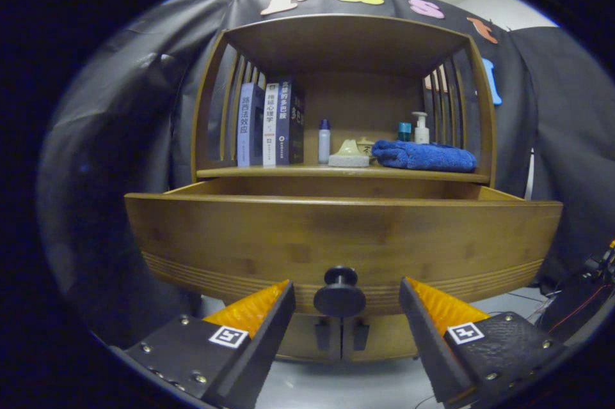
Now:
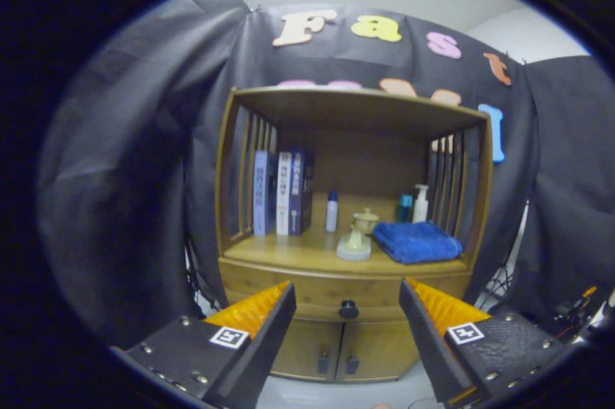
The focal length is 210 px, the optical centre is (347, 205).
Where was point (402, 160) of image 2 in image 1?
[396, 95]
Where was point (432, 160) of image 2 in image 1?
[428, 95]
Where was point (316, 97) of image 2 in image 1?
[302, 26]
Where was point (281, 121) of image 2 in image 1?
[270, 64]
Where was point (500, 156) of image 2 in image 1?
[497, 99]
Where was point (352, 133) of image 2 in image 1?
[342, 73]
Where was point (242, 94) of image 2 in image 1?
[231, 32]
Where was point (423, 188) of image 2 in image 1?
[421, 114]
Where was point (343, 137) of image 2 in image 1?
[333, 76]
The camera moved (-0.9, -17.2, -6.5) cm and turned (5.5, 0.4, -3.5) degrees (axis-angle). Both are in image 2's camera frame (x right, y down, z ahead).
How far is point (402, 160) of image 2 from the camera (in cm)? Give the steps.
Same point in image 1: (396, 95)
Lens distortion: too large to triangulate
Estimated depth ≈ 70.6 cm
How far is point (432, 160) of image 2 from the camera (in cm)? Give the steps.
Same point in image 1: (428, 95)
Lens distortion: too large to triangulate
Estimated depth ≈ 70.2 cm
